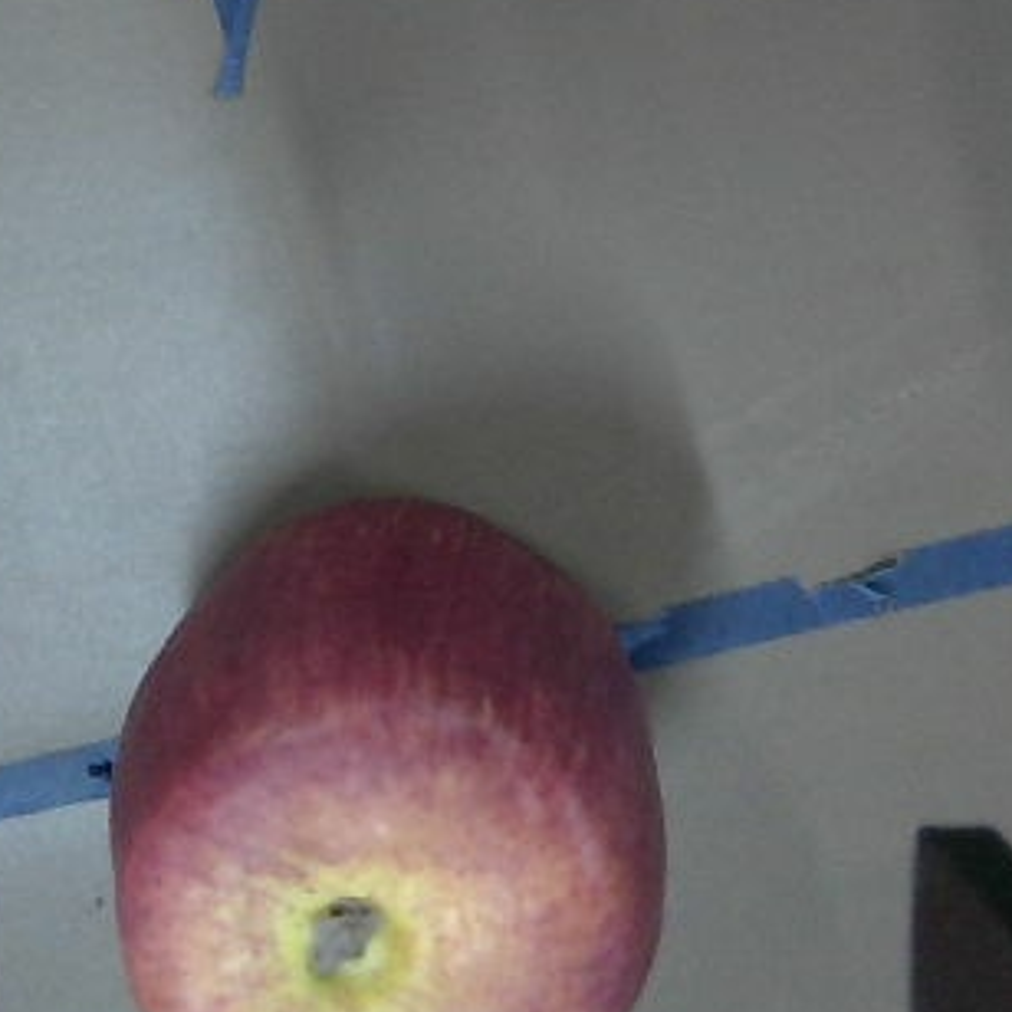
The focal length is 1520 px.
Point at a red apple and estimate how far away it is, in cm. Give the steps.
Location: (389, 796)
Opposite edges: (113, 803), (658, 803)
Apparent size = 658 - 113 = 545 px
Real size ≈ 6.9 cm
Depth = focal length × real size / apparent size = 1520 × 6.9 / 545 = 19.2 cm
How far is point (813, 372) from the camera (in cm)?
22.0
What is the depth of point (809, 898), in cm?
24.7
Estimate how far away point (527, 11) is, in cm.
20.7
